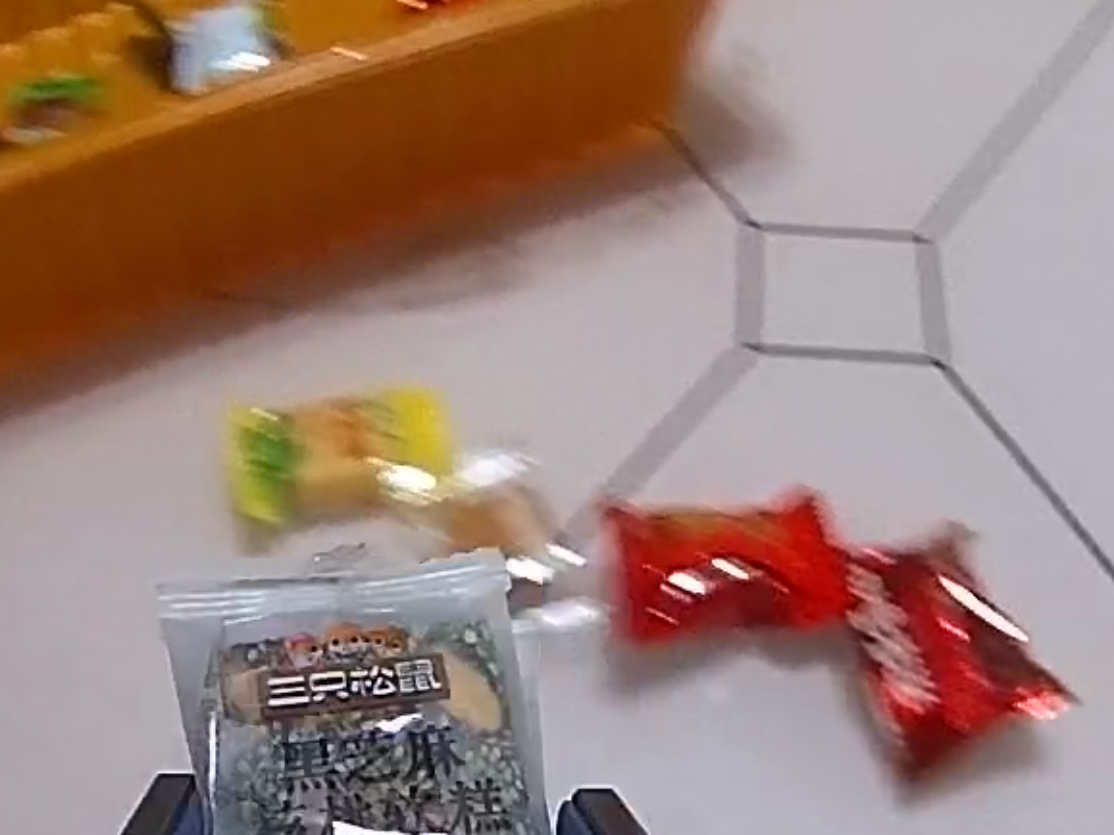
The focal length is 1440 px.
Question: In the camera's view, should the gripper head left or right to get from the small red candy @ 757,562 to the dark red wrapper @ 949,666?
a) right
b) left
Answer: a)

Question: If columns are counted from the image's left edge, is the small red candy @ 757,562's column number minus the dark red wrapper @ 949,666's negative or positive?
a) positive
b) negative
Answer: b)

